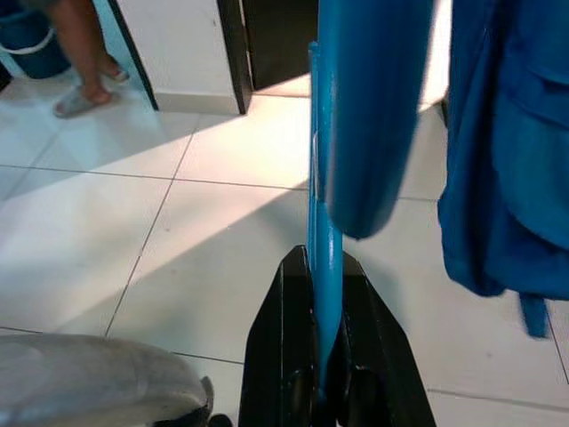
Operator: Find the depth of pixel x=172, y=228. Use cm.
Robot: 100.9 centimeters
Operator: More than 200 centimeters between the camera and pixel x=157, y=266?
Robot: nope
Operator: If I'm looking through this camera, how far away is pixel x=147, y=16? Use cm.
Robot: 100.8 centimeters
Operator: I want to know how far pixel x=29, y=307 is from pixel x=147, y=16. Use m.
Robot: 0.830 meters
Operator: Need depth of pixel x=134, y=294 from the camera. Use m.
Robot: 0.906 meters
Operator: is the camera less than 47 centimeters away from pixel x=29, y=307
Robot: nope
